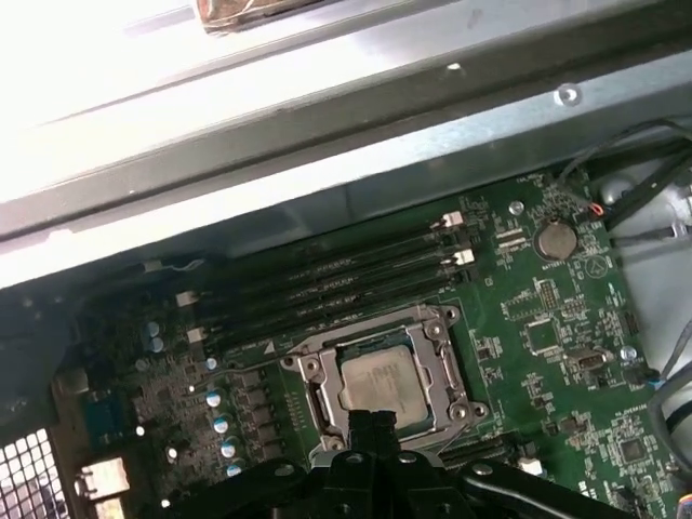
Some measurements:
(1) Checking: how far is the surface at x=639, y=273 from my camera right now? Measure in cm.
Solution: Approximately 25.0 centimetres.
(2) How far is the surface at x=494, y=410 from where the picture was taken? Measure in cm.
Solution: 23.7 centimetres from the camera.
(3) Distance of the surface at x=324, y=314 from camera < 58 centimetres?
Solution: Yes.
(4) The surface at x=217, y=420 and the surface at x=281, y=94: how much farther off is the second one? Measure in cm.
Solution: Approximately 3.9 centimetres.
